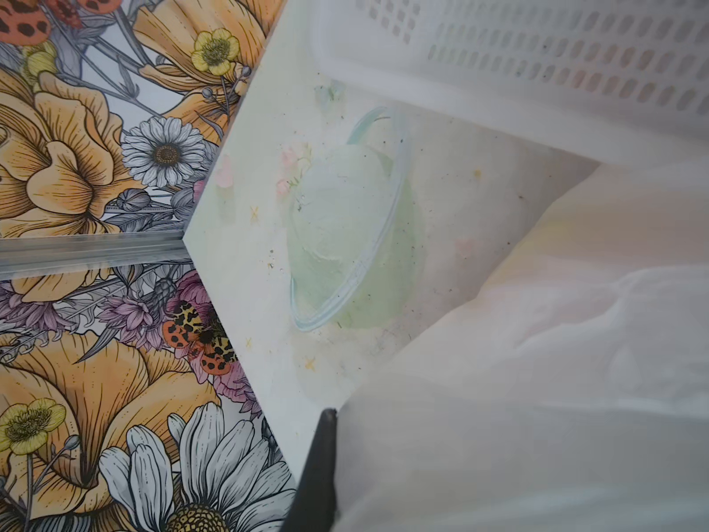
Please tell me whether the point at x=449, y=227 or the point at x=295, y=124 is farther from the camera. Answer: the point at x=295, y=124
Please tell me whether the point at x=389, y=203 or the point at x=157, y=463 is farther from the camera. Answer: the point at x=157, y=463
Please tell me whether the point at x=72, y=475 or the point at x=346, y=71 is farther from the camera. Answer: the point at x=72, y=475
How far does the point at x=103, y=259 lie from the point of view of this shot? Answer: around 49.1 centimeters
So how far is the point at x=72, y=475 from the point at x=157, y=463? Answer: around 9.0 centimeters
